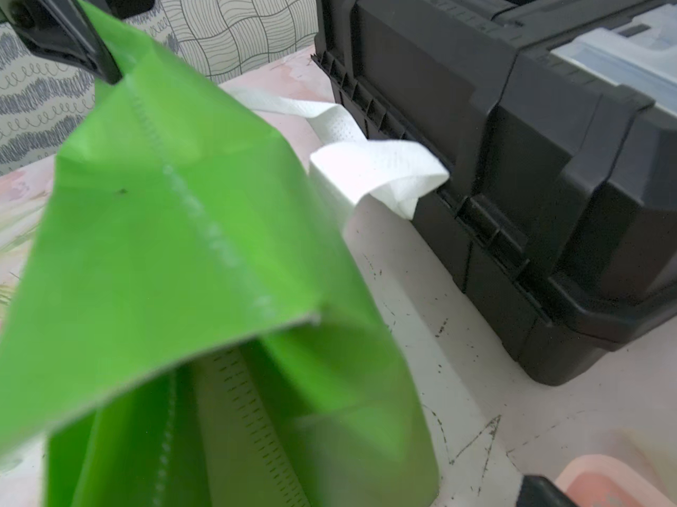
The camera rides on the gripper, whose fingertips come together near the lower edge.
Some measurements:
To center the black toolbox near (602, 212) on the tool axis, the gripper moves 4.0 in right and 2.0 in up.
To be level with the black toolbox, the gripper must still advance 3.4 in.
